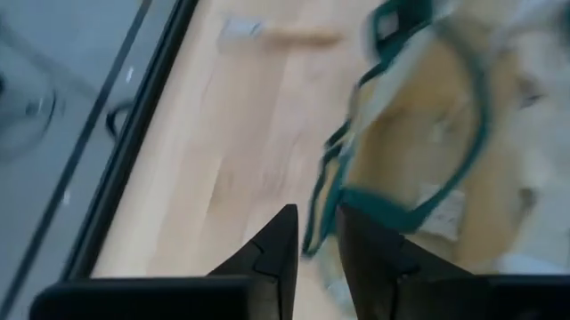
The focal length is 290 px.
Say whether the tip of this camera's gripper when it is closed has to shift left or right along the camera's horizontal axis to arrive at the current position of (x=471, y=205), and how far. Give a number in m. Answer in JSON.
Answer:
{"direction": "right", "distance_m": 0.151}

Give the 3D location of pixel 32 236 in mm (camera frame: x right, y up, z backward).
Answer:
(-1205, -351, -1350)

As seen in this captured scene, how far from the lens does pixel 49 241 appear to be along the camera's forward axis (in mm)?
1323

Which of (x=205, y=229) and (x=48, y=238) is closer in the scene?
(x=205, y=229)

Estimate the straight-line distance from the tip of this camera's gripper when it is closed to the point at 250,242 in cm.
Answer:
4.0

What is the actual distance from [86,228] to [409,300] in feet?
1.144

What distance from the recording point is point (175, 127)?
0.351 meters

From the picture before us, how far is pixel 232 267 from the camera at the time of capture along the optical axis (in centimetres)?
6.2

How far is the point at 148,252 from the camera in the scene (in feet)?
0.987

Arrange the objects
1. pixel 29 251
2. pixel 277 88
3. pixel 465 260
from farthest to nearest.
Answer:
pixel 29 251, pixel 277 88, pixel 465 260

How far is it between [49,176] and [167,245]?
159.4cm

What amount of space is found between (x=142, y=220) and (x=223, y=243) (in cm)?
10.2

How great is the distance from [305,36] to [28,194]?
5.732 feet

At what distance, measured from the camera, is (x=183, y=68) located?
1.261ft

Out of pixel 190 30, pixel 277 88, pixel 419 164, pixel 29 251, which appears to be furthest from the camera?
pixel 29 251

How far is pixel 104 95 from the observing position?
1581 mm

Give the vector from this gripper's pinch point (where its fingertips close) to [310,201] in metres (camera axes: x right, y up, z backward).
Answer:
(0.012, -0.019, -0.174)

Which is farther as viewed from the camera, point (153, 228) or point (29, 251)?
point (29, 251)

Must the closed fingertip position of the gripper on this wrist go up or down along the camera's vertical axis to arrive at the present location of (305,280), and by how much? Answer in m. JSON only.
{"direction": "down", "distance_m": 0.087}

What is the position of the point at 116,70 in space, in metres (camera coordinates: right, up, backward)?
(-0.975, 0.526, -1.629)

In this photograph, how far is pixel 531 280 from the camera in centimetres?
3.5

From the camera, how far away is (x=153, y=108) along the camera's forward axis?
1.203 feet

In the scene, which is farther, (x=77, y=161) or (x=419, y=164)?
(x=77, y=161)

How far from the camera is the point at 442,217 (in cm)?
25.3

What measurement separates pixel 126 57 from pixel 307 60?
1684 millimetres

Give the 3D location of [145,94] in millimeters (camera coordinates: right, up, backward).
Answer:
(-179, 86, -361)

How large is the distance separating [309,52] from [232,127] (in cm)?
13.1
